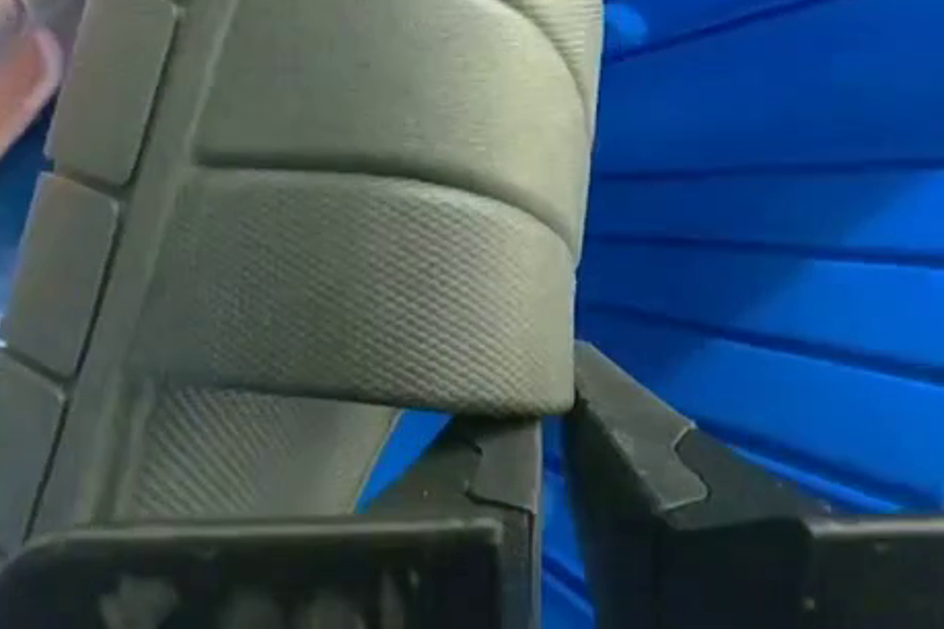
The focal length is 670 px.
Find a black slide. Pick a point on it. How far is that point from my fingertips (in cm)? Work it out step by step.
Where the fingertips would meet: at (562, 370), depth ≈ 10.9 cm
Black slide: at (303, 239), depth ≈ 7.8 cm
Ahead = object depth − fingertip depth = 7.8 − 10.9 = -3.1 cm
Right of the fingertips ≈ -3.3 cm
Down from the fingertips ≈ -2.0 cm
Straight-line distance = √(ahead² + right² + down²) = √((-3.1)² + (-3.3)² + (-2.0)²) = 4.9 cm
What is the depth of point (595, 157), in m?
0.315
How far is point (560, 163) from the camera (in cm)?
9.0
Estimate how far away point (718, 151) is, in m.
0.254
